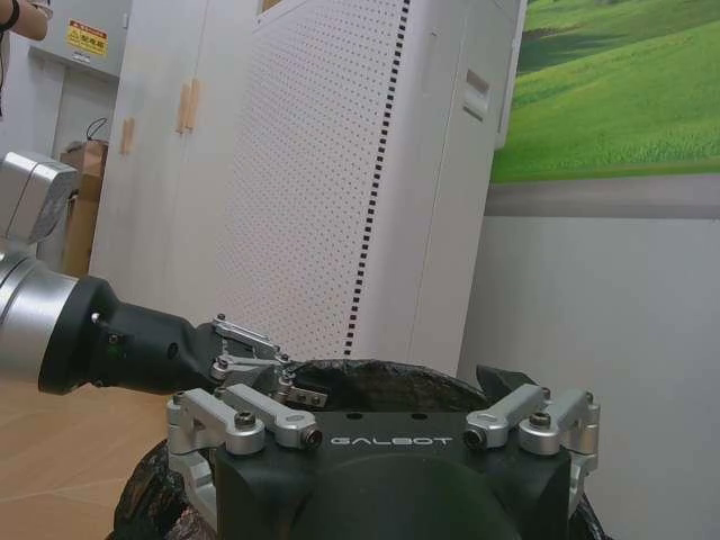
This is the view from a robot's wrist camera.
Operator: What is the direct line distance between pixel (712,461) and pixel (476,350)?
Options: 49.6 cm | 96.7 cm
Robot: 49.6 cm
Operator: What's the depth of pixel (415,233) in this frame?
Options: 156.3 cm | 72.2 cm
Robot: 72.2 cm
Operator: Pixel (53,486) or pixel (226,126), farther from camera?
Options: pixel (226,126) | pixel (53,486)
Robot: pixel (226,126)
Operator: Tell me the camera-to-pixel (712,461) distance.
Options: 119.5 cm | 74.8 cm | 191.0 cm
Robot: 74.8 cm
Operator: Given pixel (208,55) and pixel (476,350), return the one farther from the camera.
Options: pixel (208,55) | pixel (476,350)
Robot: pixel (208,55)
